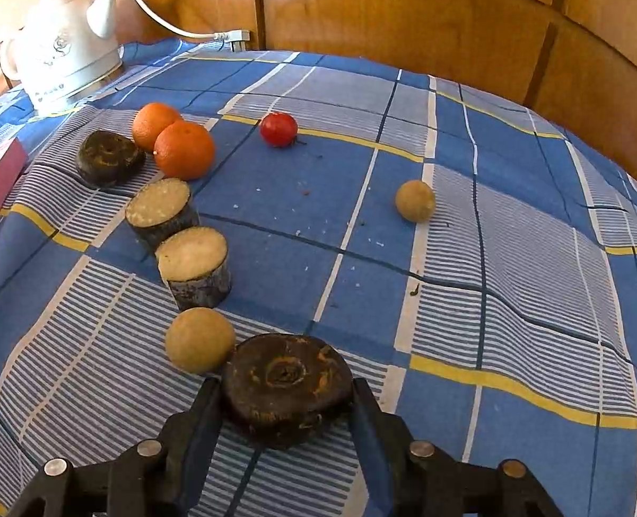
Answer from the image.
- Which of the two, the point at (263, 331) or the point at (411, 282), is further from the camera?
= point at (411, 282)
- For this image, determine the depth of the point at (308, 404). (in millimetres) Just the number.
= 94
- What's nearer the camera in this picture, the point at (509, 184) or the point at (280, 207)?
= point at (280, 207)
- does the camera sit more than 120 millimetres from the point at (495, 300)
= yes
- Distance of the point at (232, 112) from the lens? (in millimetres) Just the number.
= 253
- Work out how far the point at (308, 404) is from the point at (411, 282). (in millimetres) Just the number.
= 87
